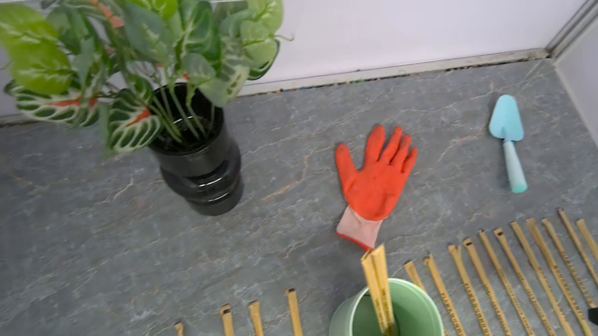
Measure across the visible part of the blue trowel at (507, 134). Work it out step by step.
Actual span ≈ 19.5 cm
Endpoints: (498, 98), (522, 192)
Span in the image = sqrt((522 - 498)^2 + (192 - 98)^2) = 97 px
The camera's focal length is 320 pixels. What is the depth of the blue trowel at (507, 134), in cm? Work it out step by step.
Distance from the camera = focal length * actual span / span in the image = 320 * 19.5 / 97 = 64.3 cm
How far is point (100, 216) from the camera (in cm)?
48.2
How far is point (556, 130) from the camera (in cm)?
67.9
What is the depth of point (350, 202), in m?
0.540
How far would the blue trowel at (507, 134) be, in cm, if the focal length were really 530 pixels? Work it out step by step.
Distance from the camera = focal length * actual span / span in the image = 530 * 19.5 / 97 = 106.5 cm
